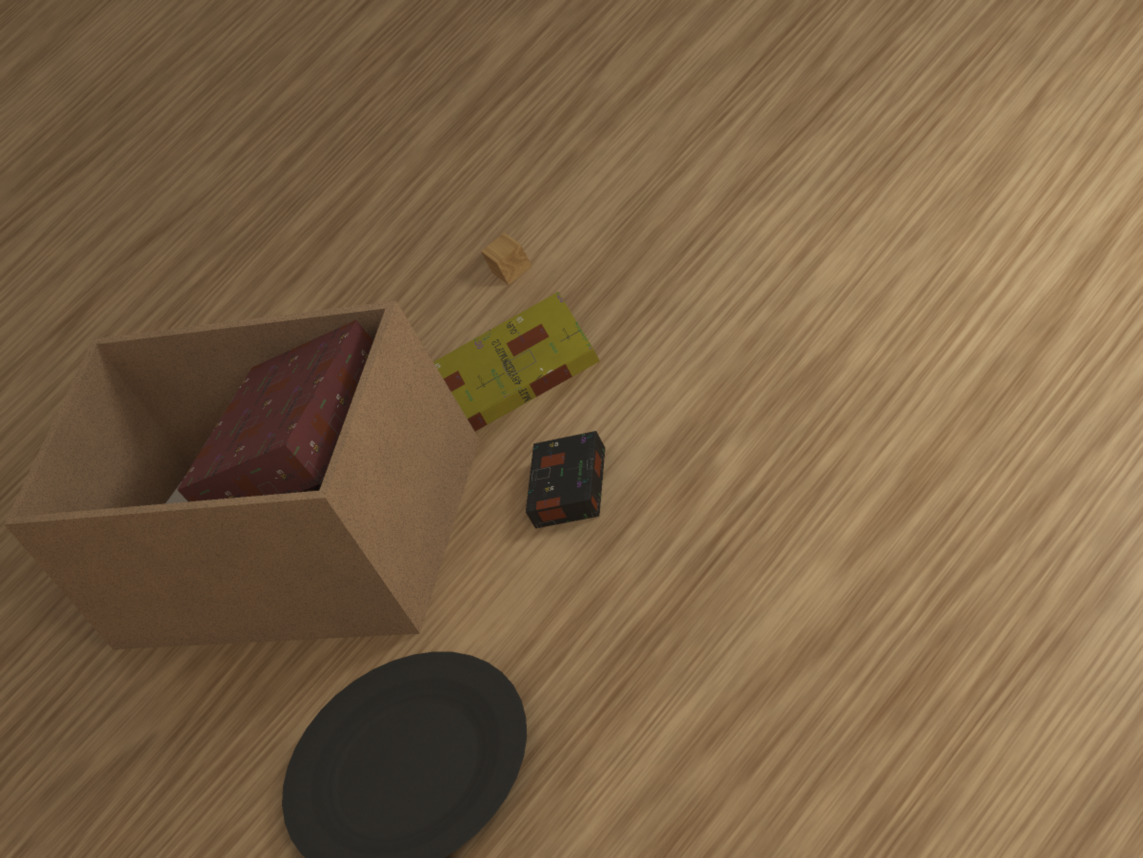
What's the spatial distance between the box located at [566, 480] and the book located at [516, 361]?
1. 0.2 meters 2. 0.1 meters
1
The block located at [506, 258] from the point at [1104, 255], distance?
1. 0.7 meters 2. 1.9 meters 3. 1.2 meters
1
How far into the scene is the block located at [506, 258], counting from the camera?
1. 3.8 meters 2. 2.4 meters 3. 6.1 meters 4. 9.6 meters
2
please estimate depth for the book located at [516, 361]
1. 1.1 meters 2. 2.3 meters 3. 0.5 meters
2
